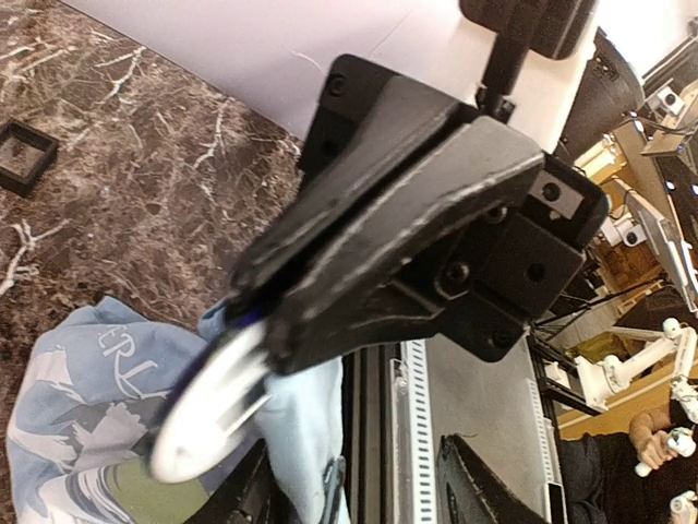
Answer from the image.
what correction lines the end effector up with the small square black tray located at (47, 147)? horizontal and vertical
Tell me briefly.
0.300 m to the left and 0.075 m up.
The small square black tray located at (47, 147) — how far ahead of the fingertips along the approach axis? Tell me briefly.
It's 0.240 m.
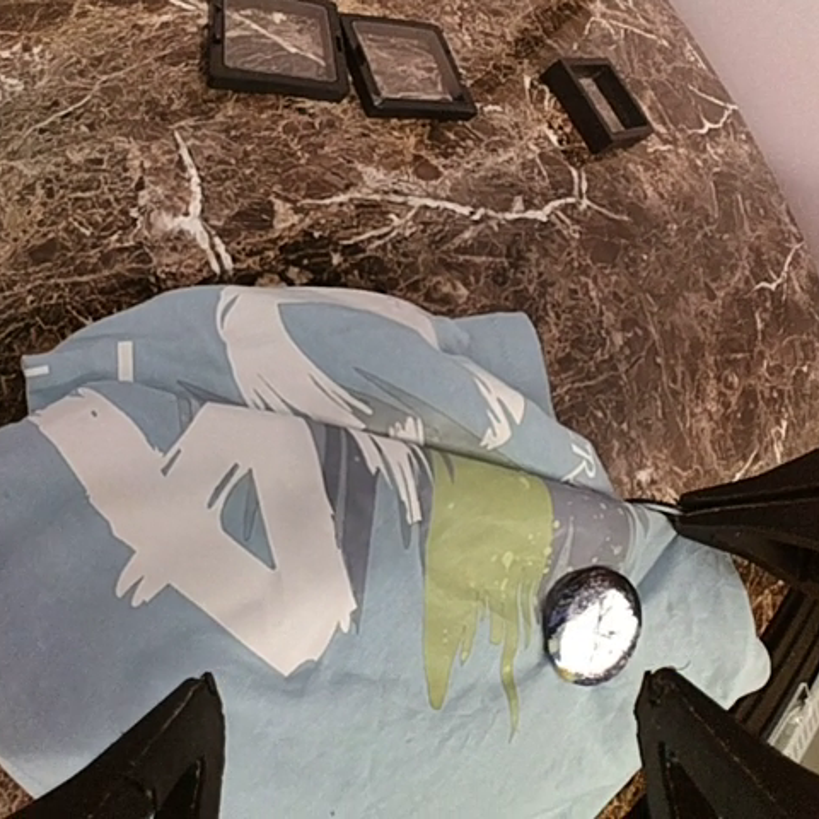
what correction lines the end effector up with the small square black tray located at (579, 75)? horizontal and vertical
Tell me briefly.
0.123 m to the right and 0.158 m up.
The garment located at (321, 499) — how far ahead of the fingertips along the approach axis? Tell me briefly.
It's 0.074 m.
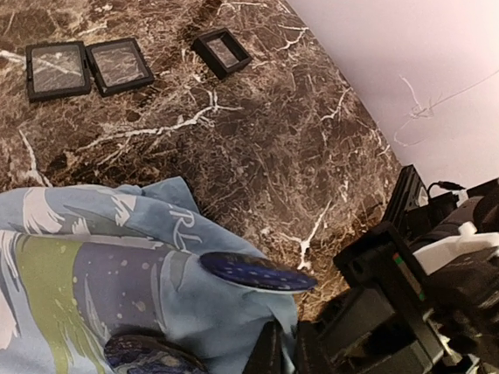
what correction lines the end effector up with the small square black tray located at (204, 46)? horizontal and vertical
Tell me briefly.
0.099 m to the left and 0.096 m up.
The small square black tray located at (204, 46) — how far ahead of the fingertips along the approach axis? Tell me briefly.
It's 0.355 m.
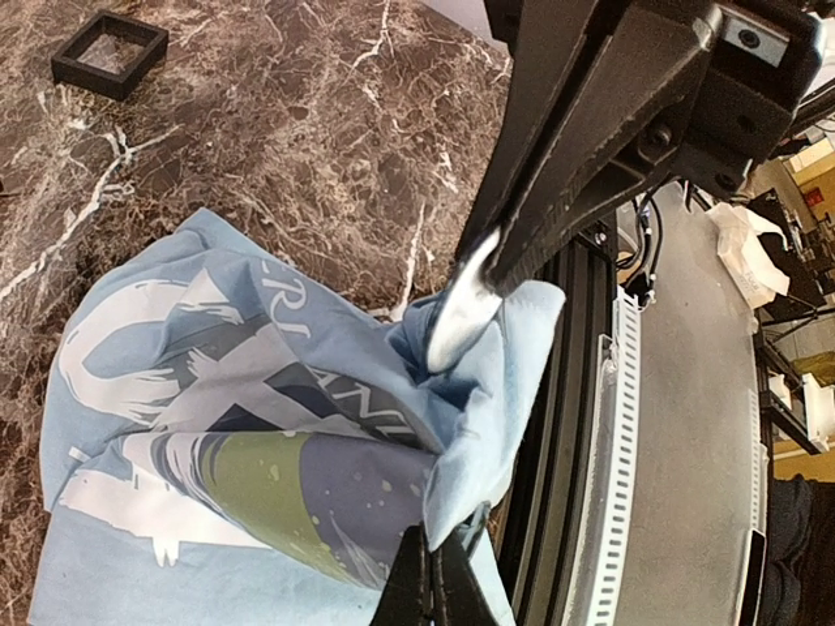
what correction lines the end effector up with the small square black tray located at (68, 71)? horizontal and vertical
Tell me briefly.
0.244 m to the left and 0.152 m up.
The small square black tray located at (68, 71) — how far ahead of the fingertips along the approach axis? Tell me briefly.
It's 0.205 m.
